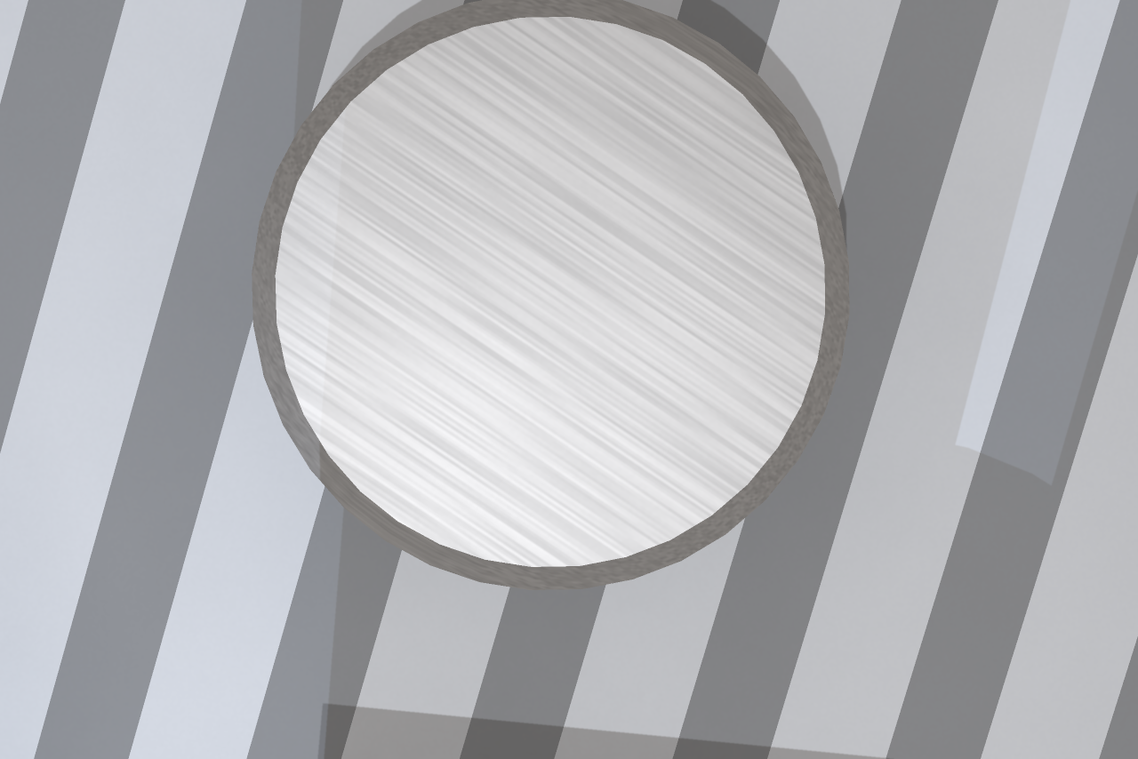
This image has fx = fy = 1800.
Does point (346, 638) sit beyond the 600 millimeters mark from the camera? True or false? false
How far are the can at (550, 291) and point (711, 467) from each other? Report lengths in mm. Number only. 33
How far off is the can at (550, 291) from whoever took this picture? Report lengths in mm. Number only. 251
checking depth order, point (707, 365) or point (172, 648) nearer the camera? point (707, 365)
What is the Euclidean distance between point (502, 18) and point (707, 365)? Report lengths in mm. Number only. 56
